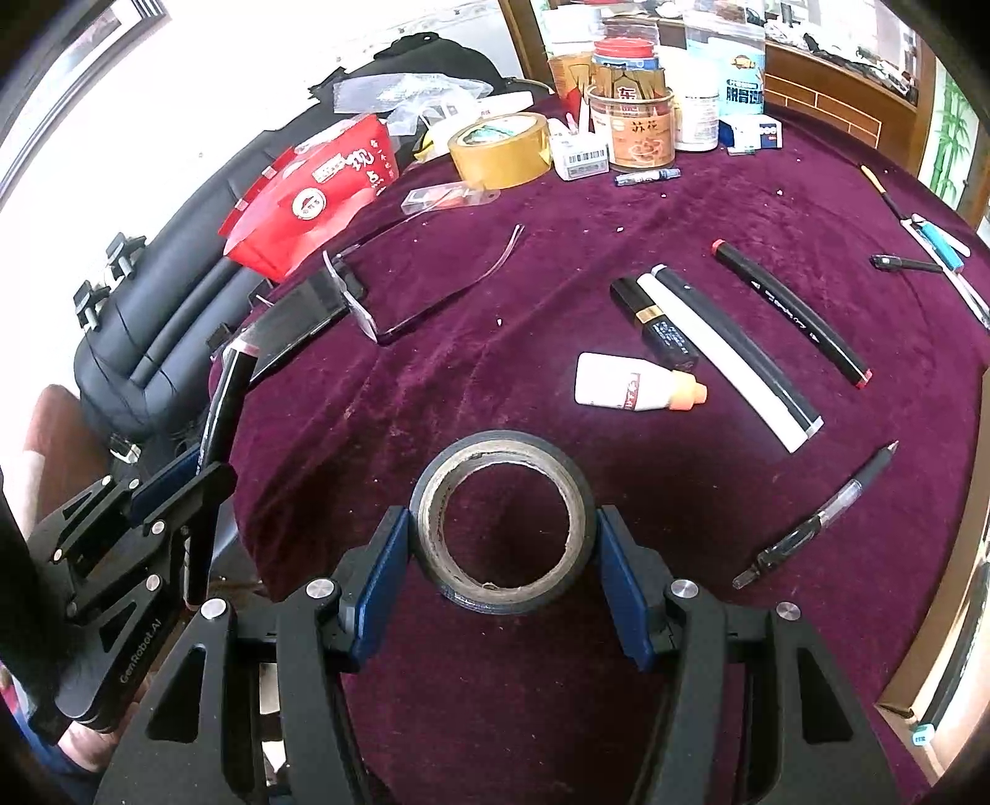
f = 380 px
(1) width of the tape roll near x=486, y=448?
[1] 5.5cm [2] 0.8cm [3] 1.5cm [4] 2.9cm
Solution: [1] 5.5cm
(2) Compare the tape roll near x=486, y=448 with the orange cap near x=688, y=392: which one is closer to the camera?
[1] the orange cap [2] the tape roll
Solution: [2] the tape roll
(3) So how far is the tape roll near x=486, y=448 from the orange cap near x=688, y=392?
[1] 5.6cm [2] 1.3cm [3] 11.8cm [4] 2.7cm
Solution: [3] 11.8cm
